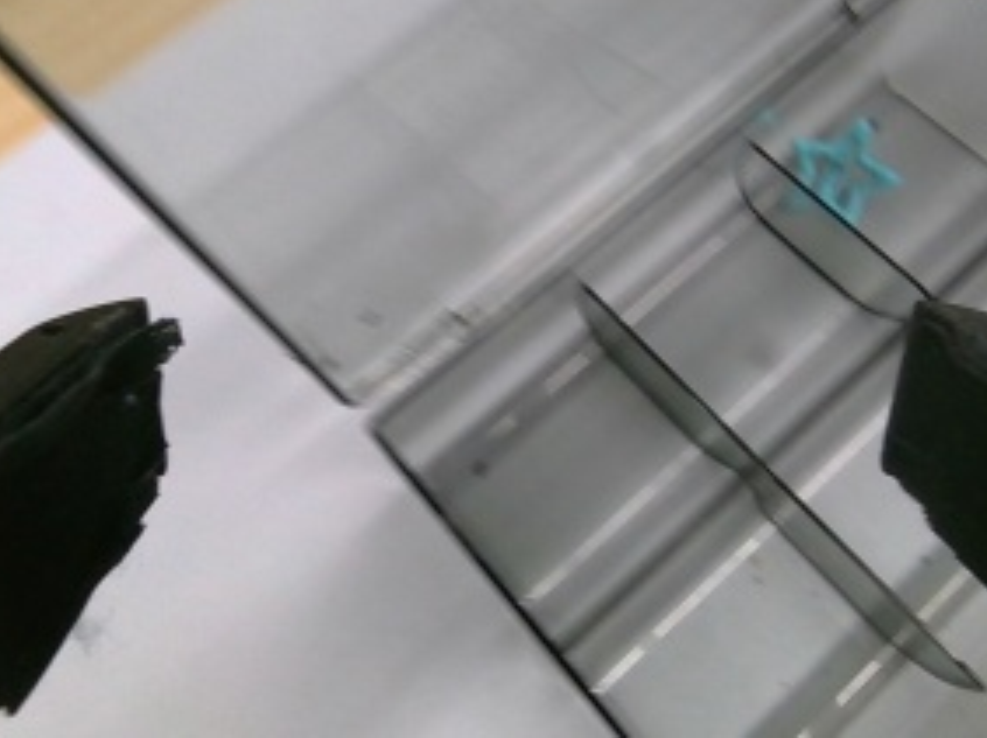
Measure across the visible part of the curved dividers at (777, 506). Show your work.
Actual size ~ 12.5 cm
Edge pixels: (577, 306), (958, 687)
Size in the image = sqrt((958 - 577)**2 + (687 - 306)**2) = 539 px
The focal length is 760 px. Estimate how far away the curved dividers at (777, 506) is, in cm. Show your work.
Depth = focal length * actual size / size in the image = 760 * 12.5 / 539 = 17.6 cm
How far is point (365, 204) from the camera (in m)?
0.227
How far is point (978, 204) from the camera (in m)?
0.211
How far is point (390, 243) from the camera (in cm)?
22.3
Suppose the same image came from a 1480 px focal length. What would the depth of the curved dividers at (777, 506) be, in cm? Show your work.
Depth = focal length * actual size / size in the image = 1480 * 12.5 / 539 = 34.3 cm
